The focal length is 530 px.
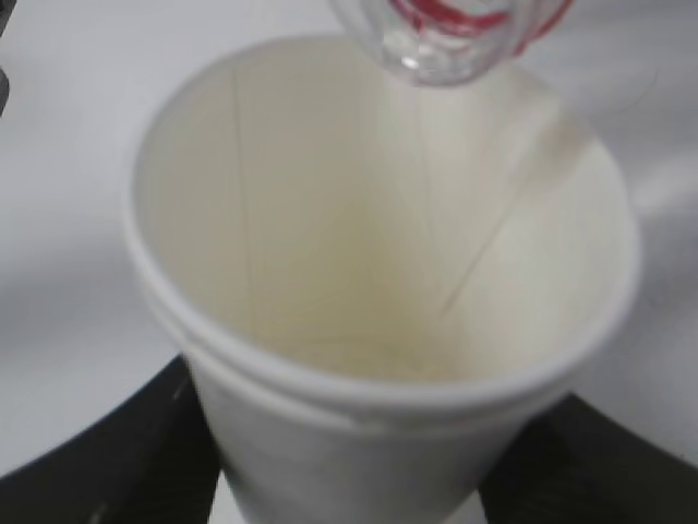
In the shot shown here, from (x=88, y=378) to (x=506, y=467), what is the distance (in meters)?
0.177

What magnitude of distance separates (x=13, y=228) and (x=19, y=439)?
0.110 m

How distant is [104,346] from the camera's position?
21.8 cm

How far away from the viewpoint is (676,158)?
21.8 cm

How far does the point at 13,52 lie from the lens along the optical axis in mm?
360

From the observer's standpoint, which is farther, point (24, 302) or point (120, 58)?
point (120, 58)

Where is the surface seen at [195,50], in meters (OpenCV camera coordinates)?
(-0.094, -0.115, 0.324)

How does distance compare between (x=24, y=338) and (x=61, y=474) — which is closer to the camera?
(x=61, y=474)

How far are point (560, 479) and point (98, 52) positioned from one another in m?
0.359

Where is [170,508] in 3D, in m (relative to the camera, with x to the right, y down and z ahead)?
(-0.027, 0.039, 0.080)

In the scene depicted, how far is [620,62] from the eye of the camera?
0.253 meters

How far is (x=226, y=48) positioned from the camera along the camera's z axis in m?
0.319

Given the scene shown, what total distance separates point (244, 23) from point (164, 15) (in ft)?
0.204

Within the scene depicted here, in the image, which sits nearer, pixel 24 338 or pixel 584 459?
pixel 584 459

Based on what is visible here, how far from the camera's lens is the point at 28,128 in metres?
0.309

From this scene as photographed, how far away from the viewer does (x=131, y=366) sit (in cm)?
21.0

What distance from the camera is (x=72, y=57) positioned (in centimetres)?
34.3
